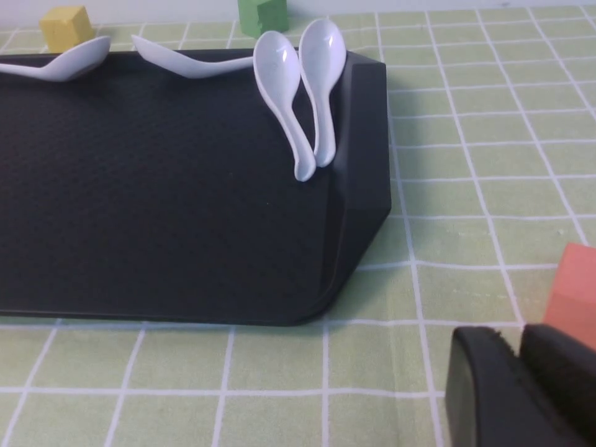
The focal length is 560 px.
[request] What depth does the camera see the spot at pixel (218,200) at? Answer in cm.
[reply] I'd say 37.8 centimetres.
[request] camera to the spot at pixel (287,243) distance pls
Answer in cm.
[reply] Somewhere near 34.3 centimetres.
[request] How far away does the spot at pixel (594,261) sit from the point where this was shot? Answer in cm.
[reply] The spot at pixel (594,261) sits about 27.2 centimetres away.
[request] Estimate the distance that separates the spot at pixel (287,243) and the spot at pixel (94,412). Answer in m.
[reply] I get 0.143 metres.
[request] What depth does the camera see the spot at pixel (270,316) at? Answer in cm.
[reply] The camera is 29.3 centimetres from the spot at pixel (270,316).
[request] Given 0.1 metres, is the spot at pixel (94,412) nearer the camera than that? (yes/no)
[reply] no
